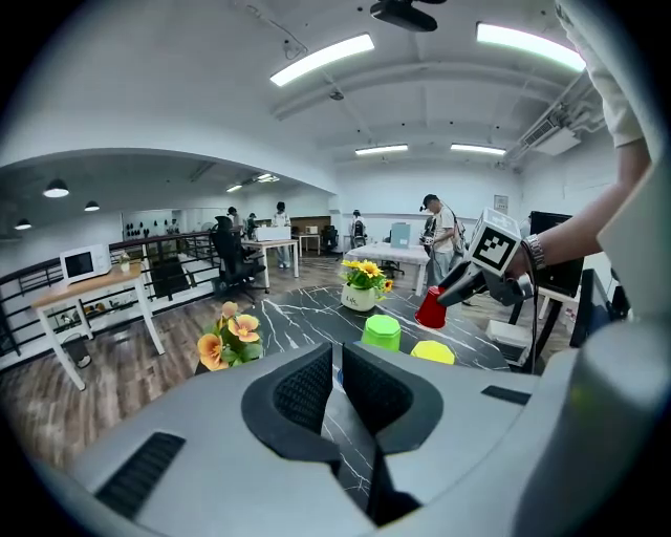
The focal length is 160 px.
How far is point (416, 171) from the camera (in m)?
4.082
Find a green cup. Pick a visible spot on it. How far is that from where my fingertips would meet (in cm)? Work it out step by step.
Where the fingertips would meet: pixel (345, 339), depth ≈ 11.0 cm
Green cup: pixel (383, 328), depth ≈ 19.7 cm
Ahead = object depth − fingertip depth = 19.7 − 11.0 = 8.7 cm
Right of the fingertips ≈ 5.7 cm
Down from the fingertips ≈ 3.0 cm
Total distance = √(ahead² + right² + down²) = √(8.7² + 5.7² + 3.0²) = 10.8 cm
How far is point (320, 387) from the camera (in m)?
0.084
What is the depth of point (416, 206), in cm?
433.1
